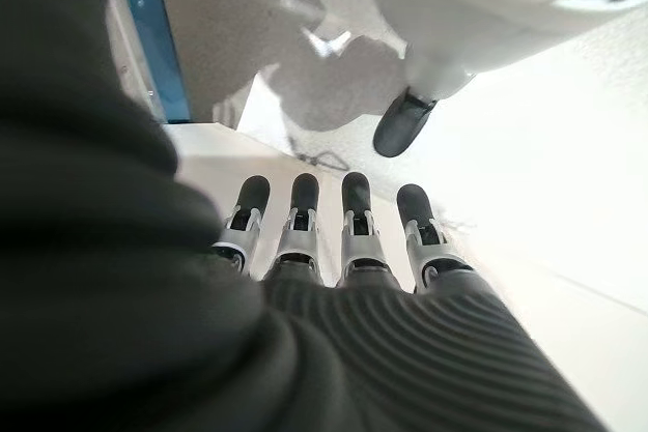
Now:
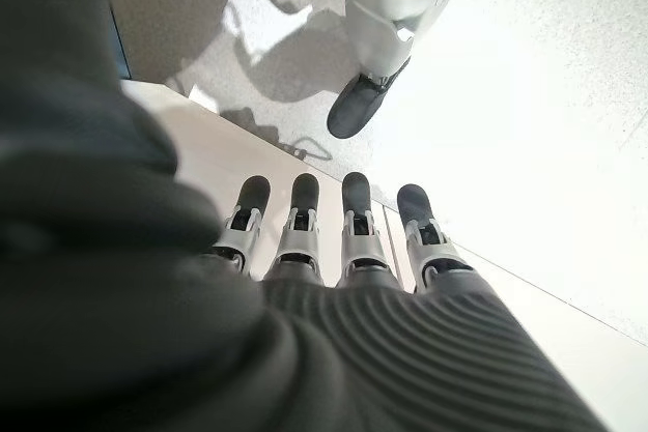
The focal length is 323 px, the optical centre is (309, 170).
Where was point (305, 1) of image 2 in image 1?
[343, 29]
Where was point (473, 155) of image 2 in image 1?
[531, 166]
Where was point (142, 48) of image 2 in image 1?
[191, 87]
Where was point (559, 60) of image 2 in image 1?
[617, 63]
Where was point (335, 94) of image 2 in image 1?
[380, 114]
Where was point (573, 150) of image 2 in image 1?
[641, 154]
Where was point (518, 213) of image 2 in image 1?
[586, 223]
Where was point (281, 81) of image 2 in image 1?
[324, 106]
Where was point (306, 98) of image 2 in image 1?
[351, 121]
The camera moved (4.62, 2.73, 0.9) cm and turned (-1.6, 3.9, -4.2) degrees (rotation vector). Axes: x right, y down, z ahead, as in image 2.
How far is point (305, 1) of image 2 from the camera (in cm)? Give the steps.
In image 1: (343, 29)
Lens distortion: small
Corrected for the turn = (343, 29) rotated by (1.6, -3.9, 4.2) degrees = (332, 21)
Disparity in x = 332 - 305 = 27 px
Pixels from centre = 332 - 309 = 23 px
Depth = (focal length × move right - pixels from centre × move ahead) / disparity = (323 × 4.62 - 23 × 0.9) / 27 = (1492.26 - 20.7) / 27 = 1471.56 / 27 = 54.5 cm
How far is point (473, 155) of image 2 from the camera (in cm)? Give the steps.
In image 1: (531, 166)
Lens distortion: too large to triangulate
Estimated depth ≈ 53.7 cm
